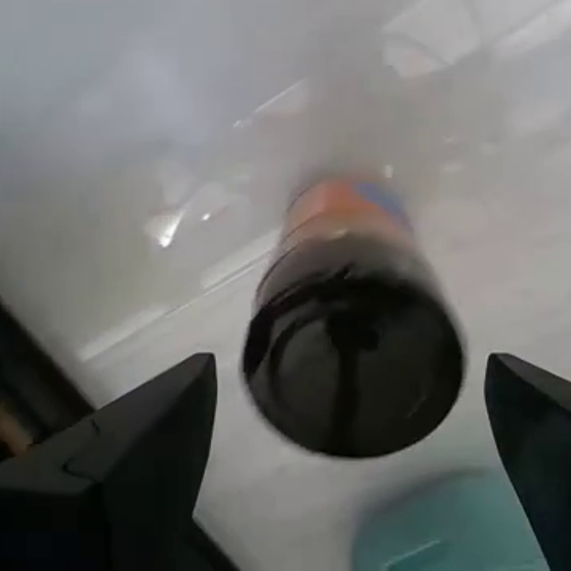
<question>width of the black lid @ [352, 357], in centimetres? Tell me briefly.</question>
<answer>The span of the black lid @ [352, 357] from edge to edge is 4.1 centimetres.</answer>
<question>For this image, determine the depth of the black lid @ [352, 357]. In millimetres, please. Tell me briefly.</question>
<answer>From the lens, the black lid @ [352, 357] is about 100 millimetres away.</answer>
